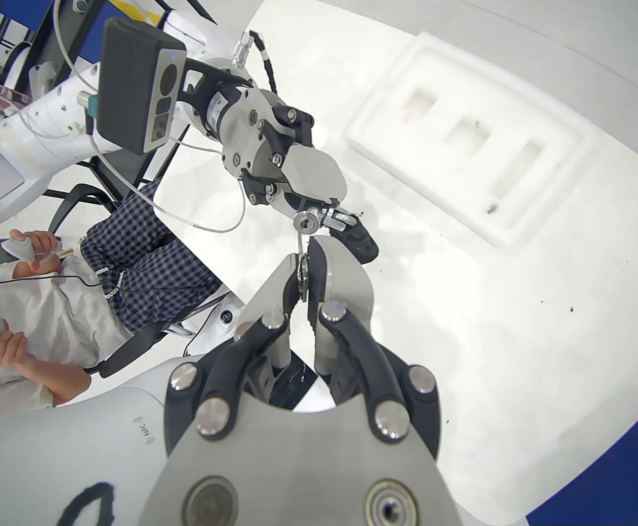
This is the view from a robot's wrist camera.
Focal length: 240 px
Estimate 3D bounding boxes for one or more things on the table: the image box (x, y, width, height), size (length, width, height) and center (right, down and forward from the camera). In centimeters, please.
white foam tray: [347, 33, 253, 214]; [31.5, 23.0, 3.9]; [22.7, -19.9, 35.3] cm

